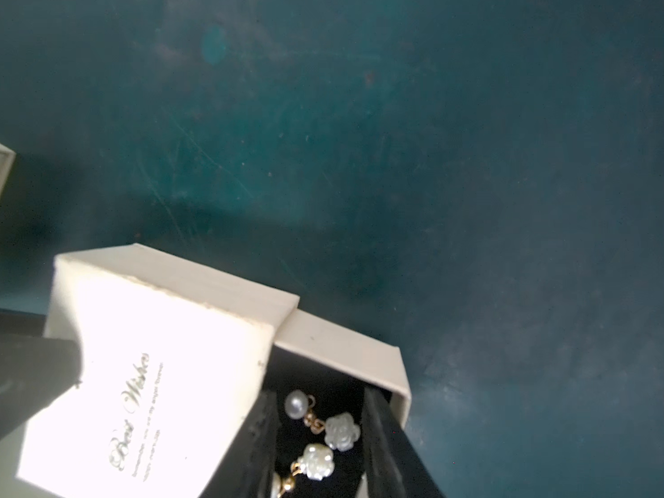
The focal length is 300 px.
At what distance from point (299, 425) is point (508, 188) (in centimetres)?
11.6

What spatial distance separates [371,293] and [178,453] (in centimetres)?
8.7

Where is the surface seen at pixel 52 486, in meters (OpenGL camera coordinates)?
(-0.097, -0.077, -0.098)

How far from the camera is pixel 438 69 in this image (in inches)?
4.83

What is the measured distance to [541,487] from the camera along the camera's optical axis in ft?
0.438

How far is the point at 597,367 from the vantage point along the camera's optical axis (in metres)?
0.130

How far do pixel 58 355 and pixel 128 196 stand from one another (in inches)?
2.66

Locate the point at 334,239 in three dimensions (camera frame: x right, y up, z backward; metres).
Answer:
(0.000, 0.004, -0.128)

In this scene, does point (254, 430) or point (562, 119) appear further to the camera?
point (562, 119)

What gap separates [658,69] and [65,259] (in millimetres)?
222

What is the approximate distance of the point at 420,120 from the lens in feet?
0.408

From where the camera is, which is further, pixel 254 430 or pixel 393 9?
pixel 393 9

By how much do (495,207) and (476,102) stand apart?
0.040 m

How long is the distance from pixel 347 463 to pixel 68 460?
9.6 cm

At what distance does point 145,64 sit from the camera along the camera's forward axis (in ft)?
0.408

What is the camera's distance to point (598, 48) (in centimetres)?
12.1

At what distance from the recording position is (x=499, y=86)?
0.403 ft

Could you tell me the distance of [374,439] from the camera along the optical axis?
0.253ft

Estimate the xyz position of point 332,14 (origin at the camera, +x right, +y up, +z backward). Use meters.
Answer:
(0.000, 0.090, -0.122)

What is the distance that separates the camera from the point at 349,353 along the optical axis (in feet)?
0.349

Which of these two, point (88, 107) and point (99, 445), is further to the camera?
point (88, 107)
